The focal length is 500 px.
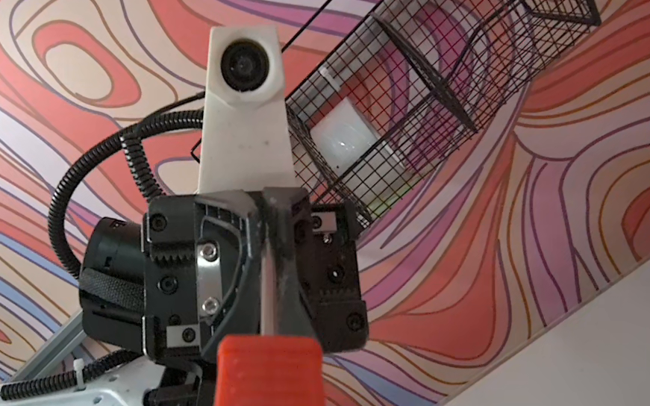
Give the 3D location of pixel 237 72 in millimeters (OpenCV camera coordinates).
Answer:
(-43, -56, 232)

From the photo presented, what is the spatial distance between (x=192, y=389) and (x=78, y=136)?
40.7 centimetres

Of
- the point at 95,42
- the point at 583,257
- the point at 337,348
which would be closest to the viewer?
the point at 337,348

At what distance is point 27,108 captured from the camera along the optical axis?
1.854 ft

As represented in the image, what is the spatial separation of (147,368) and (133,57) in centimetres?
37.5

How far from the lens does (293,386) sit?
8.7 cm

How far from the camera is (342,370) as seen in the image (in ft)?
2.292

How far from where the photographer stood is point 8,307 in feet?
2.105

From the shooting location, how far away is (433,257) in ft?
2.150

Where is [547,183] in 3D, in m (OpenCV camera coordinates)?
(0.255, -0.020, 0.633)

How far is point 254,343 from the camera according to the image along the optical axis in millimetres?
94

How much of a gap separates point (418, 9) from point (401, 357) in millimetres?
414

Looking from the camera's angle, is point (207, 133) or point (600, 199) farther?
point (600, 199)

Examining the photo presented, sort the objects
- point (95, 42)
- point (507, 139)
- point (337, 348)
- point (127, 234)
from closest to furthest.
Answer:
point (337, 348)
point (127, 234)
point (95, 42)
point (507, 139)

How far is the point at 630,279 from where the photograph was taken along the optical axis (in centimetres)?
58.9

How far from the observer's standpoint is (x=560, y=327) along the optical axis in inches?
23.77

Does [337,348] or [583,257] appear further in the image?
[583,257]

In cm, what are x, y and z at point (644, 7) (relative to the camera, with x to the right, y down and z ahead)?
(32.8, -19.1, 58.2)

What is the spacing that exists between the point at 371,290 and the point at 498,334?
176 millimetres

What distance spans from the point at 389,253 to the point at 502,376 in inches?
7.19

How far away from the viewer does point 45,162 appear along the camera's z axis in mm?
585

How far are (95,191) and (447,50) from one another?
43.8cm

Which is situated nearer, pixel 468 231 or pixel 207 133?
pixel 207 133
